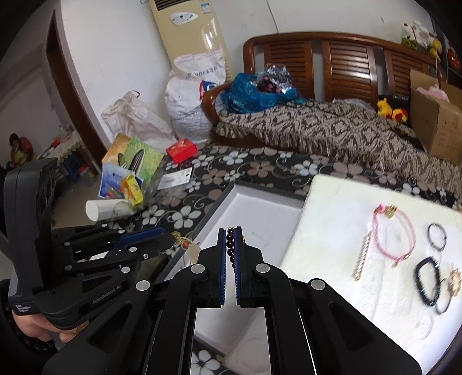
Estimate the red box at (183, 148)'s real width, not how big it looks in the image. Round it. 9 cm
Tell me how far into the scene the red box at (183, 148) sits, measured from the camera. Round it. 58 cm
